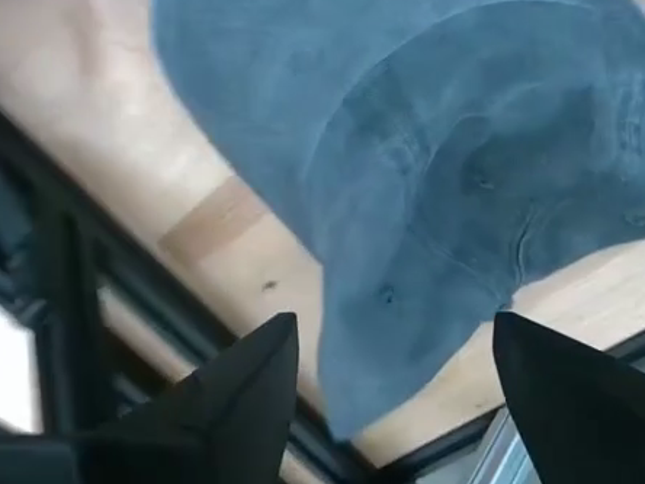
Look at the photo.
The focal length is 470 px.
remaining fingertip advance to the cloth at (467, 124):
2.1 inches.
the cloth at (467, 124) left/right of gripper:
Right.
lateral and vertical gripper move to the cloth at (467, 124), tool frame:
Right by 1.1 inches; up by 1.6 inches.
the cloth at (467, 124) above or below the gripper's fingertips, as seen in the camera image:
Above.
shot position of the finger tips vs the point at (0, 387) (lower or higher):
Higher.
